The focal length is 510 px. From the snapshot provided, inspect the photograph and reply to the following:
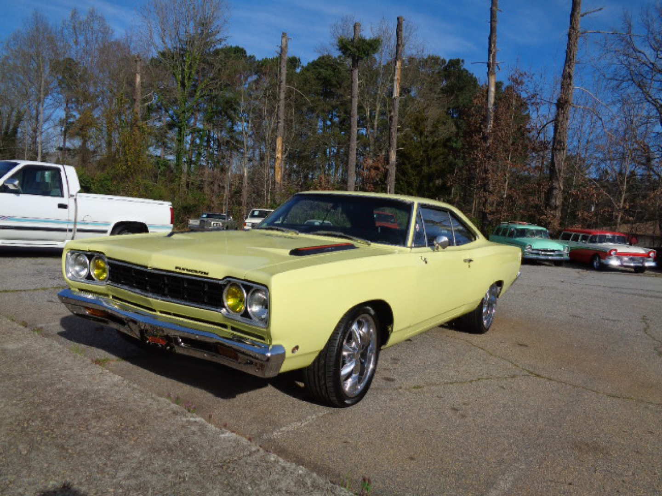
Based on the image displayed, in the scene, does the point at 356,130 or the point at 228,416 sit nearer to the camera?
the point at 228,416

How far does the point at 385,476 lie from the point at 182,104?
37.6 meters

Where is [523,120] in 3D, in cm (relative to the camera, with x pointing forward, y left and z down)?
(3030, -1141, -755)

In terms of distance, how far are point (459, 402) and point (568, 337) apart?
3046mm

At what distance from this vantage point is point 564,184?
3531 cm

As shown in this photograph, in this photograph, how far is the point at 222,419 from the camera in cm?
314

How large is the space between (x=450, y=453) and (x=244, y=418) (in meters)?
1.26

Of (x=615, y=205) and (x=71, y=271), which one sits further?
(x=615, y=205)

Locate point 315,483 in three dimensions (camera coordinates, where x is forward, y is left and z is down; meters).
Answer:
(2.42, 0.07, 1.11)

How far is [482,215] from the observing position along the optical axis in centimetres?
2433

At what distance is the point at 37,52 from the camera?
42.5 metres

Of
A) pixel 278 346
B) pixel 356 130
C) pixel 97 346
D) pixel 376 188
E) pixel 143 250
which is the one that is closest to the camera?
pixel 278 346

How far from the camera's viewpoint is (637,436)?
336cm

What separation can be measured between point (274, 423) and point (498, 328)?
4.11m

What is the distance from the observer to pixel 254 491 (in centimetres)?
231

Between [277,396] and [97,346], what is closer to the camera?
[277,396]

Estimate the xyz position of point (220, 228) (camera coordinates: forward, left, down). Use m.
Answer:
(5.58, 1.20, -0.22)

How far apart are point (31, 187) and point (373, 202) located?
7784 mm

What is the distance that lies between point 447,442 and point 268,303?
1391 mm

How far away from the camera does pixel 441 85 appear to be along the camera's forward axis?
4272 centimetres

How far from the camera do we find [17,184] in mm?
9094

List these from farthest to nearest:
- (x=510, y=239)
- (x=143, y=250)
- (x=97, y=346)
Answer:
1. (x=510, y=239)
2. (x=97, y=346)
3. (x=143, y=250)

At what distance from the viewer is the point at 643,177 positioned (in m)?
28.5
